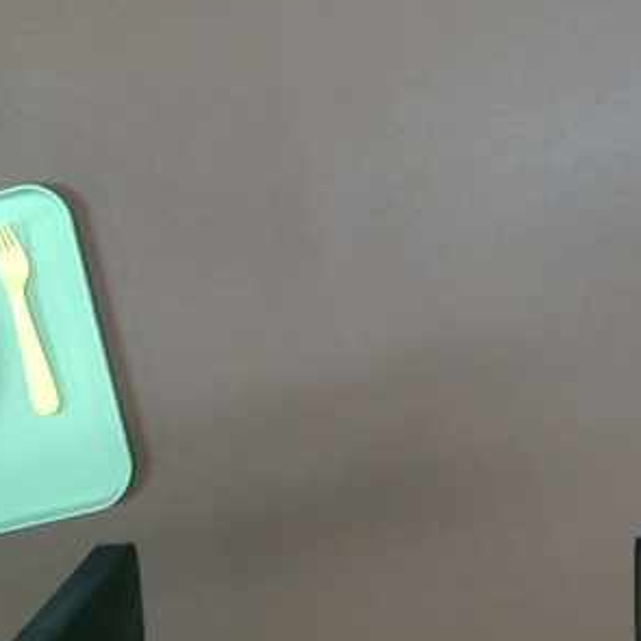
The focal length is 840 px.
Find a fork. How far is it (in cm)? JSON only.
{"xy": [11, 259], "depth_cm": 67.0}
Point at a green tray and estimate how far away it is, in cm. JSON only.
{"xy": [11, 470], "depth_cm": 67.4}
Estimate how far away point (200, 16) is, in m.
0.663
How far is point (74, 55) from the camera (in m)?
0.670
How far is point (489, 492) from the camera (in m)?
0.657
